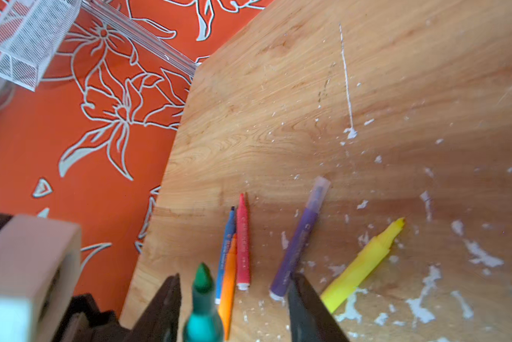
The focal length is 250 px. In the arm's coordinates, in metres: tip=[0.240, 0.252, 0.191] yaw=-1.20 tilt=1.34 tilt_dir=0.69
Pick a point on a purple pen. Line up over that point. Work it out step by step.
Purple pen: at (277, 291)
Spot straight below the gripper: (436, 325)
Error right in the image ≈ -0.132 m
Error up in the image ≈ 0.041 m
Image right, in the arm's axes = (cos(yaw), sin(yaw)) = (cos(-1.20), sin(-1.20)) = (0.362, -0.932)
Image up, in the arm's axes = (-sin(yaw), cos(yaw)) = (0.932, 0.362)
Move = error right × image right + error up × image up = -0.132 × (0.362, -0.932) + 0.041 × (0.932, 0.362) = (-0.010, 0.138) m
Goal = tip + move = (0.240, 0.252) + (-0.010, 0.138) = (0.230, 0.390) m
Length of the move = √((-0.010)² + 0.138²) = 0.138 m
Lined up already (within 0.02 m)? 0.138 ≥ 0.02, so no
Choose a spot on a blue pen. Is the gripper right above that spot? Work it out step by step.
Blue pen: at (229, 229)
Spot straight below the gripper: (436, 325)
Error right in the image ≈ -0.212 m
Error up in the image ≈ 0.131 m
Image right, in the arm's axes = (cos(yaw), sin(yaw)) = (cos(-1.20), sin(-1.20)) = (0.362, -0.932)
Image up, in the arm's axes = (-sin(yaw), cos(yaw)) = (0.932, 0.362)
Move = error right × image right + error up × image up = -0.212 × (0.362, -0.932) + 0.131 × (0.932, 0.362) = (0.045, 0.245) m
Goal = tip + move = (0.240, 0.252) + (0.045, 0.245) = (0.285, 0.497) m
Length of the move = √(0.045² + 0.245²) = 0.249 m
Lined up (within 0.02 m)? 0.249 ≥ 0.02, so no
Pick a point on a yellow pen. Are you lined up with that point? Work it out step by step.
Yellow pen: at (376, 250)
Spot straight below the gripper: (436, 325)
Error right in the image ≈ -0.016 m
Error up in the image ≈ 0.049 m
Image right, in the arm's axes = (cos(yaw), sin(yaw)) = (cos(-1.20), sin(-1.20)) = (0.362, -0.932)
Image up, in the arm's axes = (-sin(yaw), cos(yaw)) = (0.932, 0.362)
Move = error right × image right + error up × image up = -0.016 × (0.362, -0.932) + 0.049 × (0.932, 0.362) = (0.040, 0.033) m
Goal = tip + move = (0.240, 0.252) + (0.040, 0.033) = (0.280, 0.285) m
Length of the move = √(0.040² + 0.033²) = 0.052 m
Lined up (within 0.02 m)? 0.052 ≥ 0.02, so no
